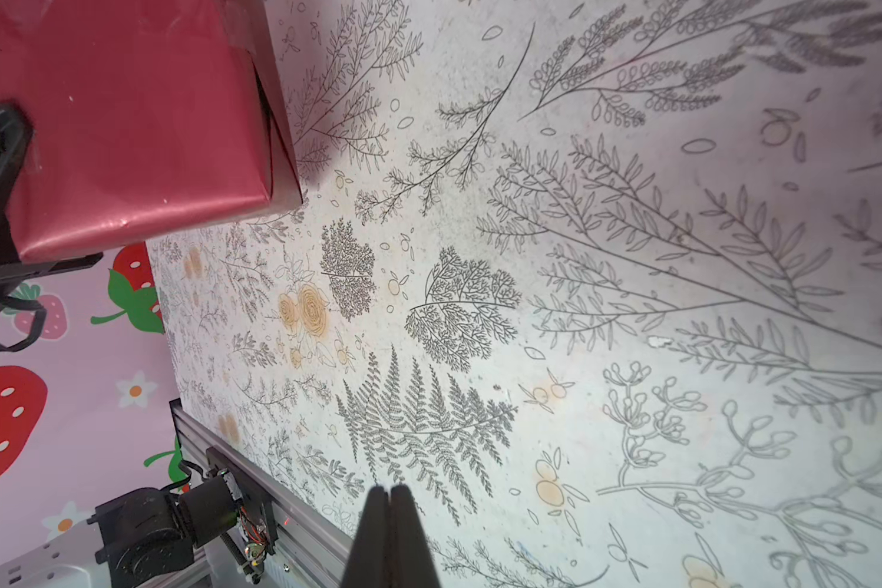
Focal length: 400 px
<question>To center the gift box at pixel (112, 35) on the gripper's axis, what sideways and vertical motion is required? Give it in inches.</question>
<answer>left 4.9 in and up 4.0 in</answer>
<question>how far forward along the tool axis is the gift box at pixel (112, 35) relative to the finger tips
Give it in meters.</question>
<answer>0.151 m</answer>
